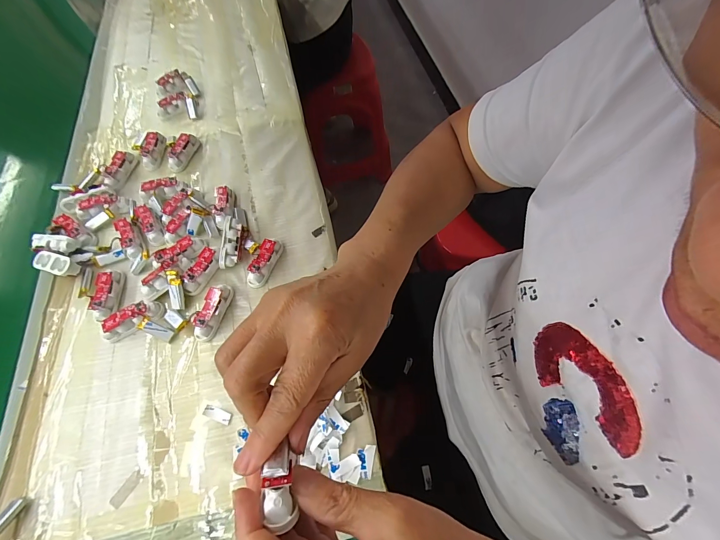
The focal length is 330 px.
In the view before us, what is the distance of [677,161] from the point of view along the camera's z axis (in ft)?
0.585

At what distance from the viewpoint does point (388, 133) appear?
1.564 metres

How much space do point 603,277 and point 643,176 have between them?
2.54 inches

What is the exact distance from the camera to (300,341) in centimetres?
17.6

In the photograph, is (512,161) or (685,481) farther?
(512,161)

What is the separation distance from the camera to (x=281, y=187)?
43.5 cm

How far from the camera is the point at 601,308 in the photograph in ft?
0.711

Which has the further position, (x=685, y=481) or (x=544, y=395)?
(x=544, y=395)

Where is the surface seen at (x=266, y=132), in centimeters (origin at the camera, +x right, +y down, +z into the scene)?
(-13.9, -20.5, 48.6)

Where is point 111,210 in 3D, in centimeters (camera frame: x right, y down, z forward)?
(-31.6, -7.5, 41.4)

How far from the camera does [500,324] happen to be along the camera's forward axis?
341 mm

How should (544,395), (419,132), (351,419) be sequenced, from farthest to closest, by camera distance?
(419,132) → (351,419) → (544,395)

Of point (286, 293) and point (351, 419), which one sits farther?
point (351, 419)

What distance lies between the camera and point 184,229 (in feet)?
1.303

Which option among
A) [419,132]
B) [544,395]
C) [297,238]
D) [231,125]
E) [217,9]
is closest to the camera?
[544,395]

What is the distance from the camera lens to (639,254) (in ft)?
0.641

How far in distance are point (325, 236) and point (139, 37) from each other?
599 mm

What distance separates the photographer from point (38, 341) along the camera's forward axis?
34.6cm

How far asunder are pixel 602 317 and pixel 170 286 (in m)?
0.387

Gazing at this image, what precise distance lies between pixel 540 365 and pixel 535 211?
129mm

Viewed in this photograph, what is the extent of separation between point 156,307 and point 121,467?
15.0cm

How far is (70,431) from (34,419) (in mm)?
39

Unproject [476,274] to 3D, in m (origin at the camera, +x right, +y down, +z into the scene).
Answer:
(0.154, 0.005, 0.434)
